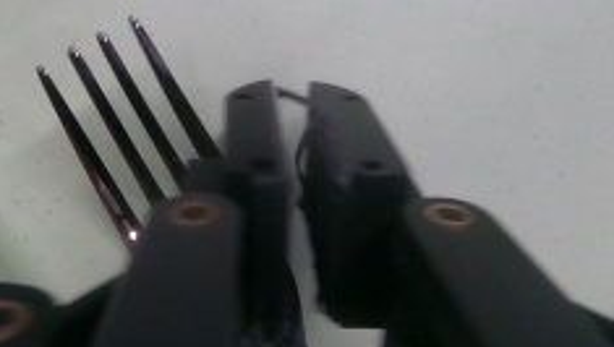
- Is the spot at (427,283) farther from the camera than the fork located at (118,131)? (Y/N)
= N
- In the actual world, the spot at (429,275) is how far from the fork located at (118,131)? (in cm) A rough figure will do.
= 6
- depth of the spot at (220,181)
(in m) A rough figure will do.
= 0.09
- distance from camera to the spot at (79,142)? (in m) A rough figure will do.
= 0.10
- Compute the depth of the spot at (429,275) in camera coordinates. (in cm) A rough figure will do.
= 7
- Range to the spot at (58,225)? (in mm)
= 97
